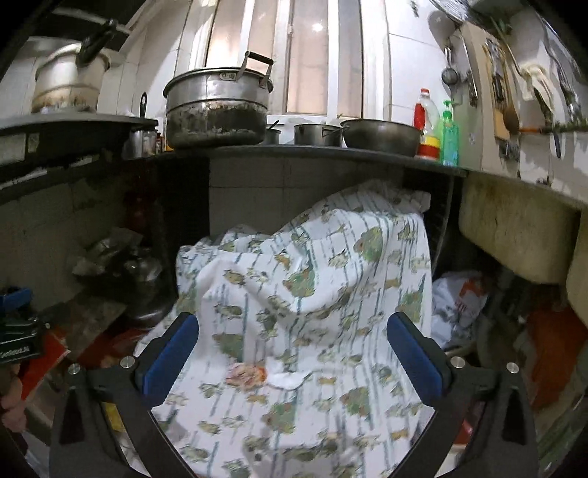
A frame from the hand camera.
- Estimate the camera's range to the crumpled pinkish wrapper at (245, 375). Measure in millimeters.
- around 387 mm
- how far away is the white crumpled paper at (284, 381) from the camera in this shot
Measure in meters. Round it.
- around 0.40 m
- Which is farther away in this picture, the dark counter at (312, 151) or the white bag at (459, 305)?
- the white bag
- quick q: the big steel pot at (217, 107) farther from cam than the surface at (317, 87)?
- no
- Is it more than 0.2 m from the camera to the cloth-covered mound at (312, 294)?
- yes
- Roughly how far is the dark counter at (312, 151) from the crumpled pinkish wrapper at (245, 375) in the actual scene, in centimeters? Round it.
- around 45 cm
